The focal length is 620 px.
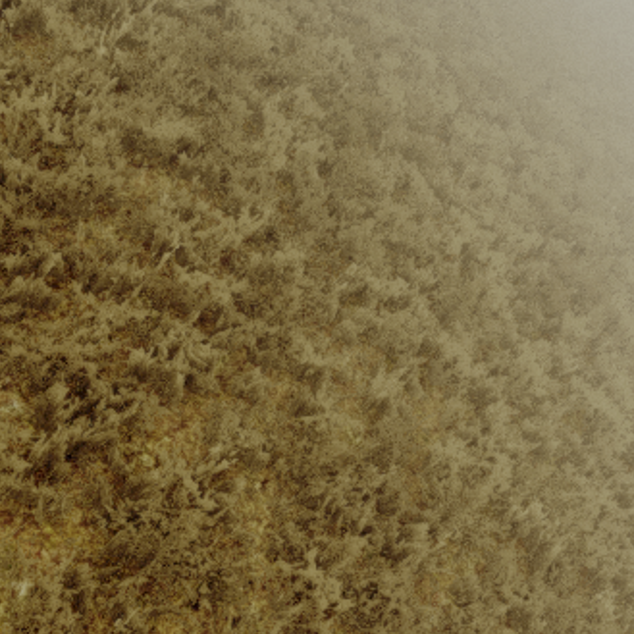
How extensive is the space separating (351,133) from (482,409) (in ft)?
11.7

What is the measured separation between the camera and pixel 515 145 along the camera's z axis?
10033 mm

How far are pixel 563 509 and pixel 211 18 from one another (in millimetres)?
6794

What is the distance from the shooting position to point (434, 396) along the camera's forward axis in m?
6.28

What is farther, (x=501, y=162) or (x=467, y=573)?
(x=501, y=162)

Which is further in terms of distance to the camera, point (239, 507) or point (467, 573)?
point (467, 573)

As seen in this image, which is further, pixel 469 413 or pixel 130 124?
pixel 469 413

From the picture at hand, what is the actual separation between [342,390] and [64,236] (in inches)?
102

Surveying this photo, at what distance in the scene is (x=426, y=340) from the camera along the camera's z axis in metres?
6.27

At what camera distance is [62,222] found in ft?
17.4

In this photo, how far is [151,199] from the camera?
231 inches

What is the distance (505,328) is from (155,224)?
4014 millimetres

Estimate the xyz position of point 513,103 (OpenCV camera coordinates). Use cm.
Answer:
(380, -414, 1105)

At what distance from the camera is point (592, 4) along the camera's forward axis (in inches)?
859

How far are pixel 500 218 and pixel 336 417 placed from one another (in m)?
4.47

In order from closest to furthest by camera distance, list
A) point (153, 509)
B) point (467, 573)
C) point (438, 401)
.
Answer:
point (153, 509)
point (467, 573)
point (438, 401)

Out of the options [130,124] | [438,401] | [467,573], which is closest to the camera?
[467,573]

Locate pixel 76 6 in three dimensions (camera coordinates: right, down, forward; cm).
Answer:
(-255, -334, 670)

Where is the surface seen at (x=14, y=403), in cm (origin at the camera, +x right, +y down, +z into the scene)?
(-184, 48, 447)

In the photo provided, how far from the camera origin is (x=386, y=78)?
8649mm

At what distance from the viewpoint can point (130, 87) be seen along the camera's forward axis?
6.33 metres

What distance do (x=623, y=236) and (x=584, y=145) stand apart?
2953 mm

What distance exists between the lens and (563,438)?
6.89m
